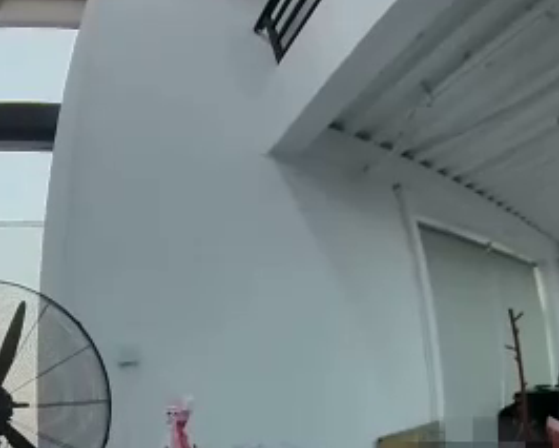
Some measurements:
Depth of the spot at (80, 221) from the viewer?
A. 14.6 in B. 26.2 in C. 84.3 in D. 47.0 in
D. 47.0 in
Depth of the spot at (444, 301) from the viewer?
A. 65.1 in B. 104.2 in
B. 104.2 in
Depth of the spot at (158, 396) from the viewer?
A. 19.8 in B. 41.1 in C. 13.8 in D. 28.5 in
B. 41.1 in
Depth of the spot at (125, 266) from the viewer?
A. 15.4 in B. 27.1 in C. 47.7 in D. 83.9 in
C. 47.7 in
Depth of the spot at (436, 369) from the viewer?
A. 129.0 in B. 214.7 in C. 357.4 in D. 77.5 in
D. 77.5 in
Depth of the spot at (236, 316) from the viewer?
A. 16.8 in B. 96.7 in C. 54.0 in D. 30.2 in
C. 54.0 in
